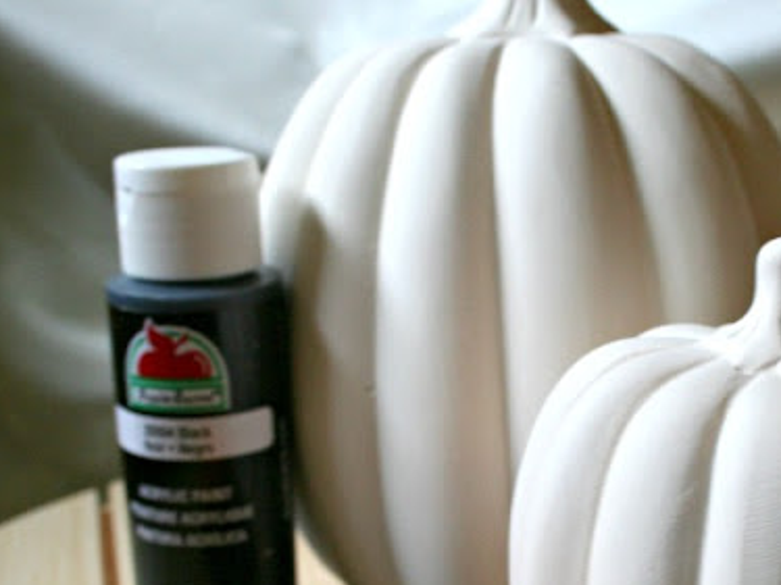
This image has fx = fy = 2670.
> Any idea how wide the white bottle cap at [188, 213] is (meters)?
Close to 0.03 meters.
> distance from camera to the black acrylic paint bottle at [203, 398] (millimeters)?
The camera is 604 millimeters from the black acrylic paint bottle at [203, 398].
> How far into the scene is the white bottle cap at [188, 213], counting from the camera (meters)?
0.59 meters.
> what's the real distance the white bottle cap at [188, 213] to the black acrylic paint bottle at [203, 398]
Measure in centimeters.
Around 4 centimeters.
